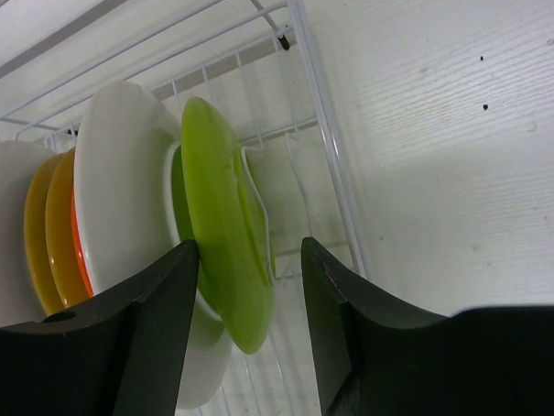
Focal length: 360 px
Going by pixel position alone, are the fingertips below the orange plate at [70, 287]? no
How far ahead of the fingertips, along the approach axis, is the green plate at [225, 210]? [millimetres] ~13 millimetres
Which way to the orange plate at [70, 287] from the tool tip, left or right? left
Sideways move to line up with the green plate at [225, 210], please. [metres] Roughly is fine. left by 0.01 metres
